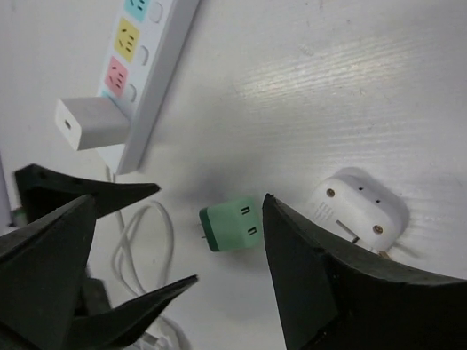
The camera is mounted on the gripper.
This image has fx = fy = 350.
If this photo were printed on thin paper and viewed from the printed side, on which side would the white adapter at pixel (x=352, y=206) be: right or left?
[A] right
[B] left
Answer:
A
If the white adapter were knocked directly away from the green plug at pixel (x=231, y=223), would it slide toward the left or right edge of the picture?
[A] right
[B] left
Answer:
A
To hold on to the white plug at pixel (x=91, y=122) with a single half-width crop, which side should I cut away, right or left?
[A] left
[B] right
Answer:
B
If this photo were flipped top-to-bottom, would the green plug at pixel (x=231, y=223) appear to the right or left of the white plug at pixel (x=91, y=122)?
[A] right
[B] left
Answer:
A
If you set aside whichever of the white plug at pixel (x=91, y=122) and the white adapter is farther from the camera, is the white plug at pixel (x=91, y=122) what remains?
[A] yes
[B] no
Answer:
B
